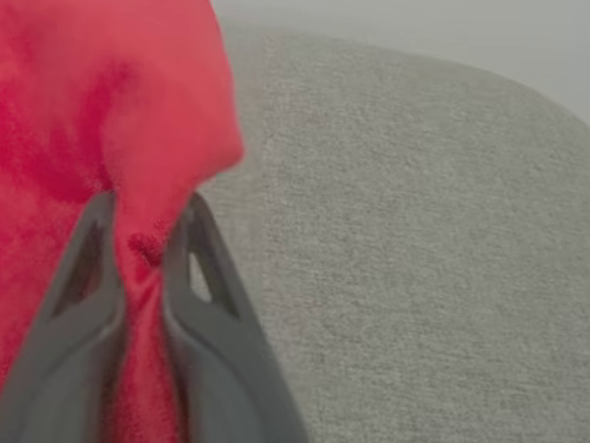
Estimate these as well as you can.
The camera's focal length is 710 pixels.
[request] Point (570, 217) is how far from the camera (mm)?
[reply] 291
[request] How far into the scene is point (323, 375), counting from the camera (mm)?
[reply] 200
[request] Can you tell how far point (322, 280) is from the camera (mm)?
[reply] 221
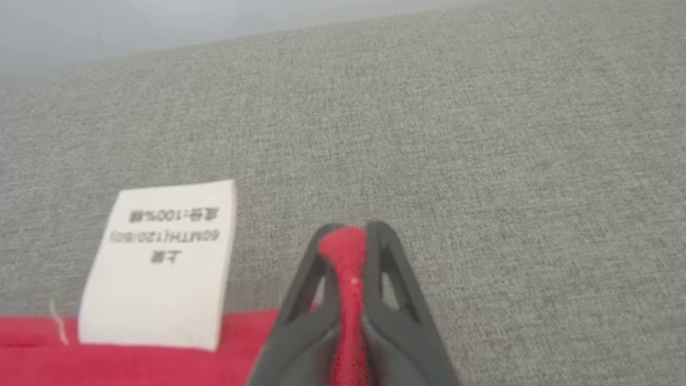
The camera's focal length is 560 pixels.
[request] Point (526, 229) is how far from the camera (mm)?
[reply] 154
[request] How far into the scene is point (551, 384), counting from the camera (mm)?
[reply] 123
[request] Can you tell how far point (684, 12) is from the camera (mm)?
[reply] 225
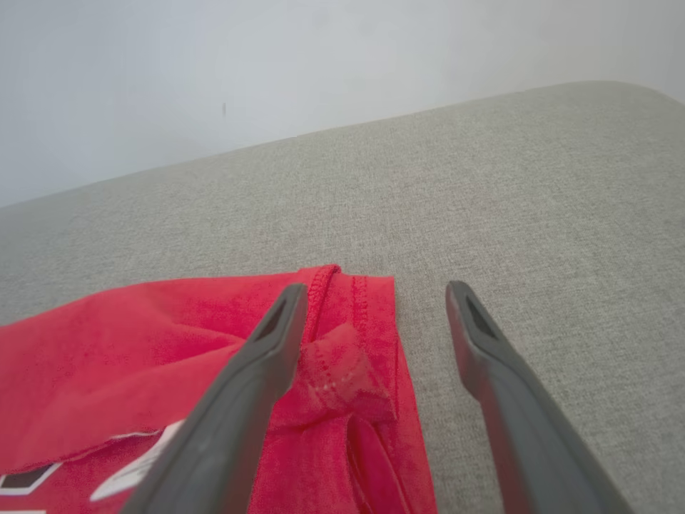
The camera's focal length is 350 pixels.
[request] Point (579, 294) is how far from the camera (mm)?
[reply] 140
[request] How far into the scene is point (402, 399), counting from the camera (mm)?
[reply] 126
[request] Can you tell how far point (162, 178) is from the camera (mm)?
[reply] 345
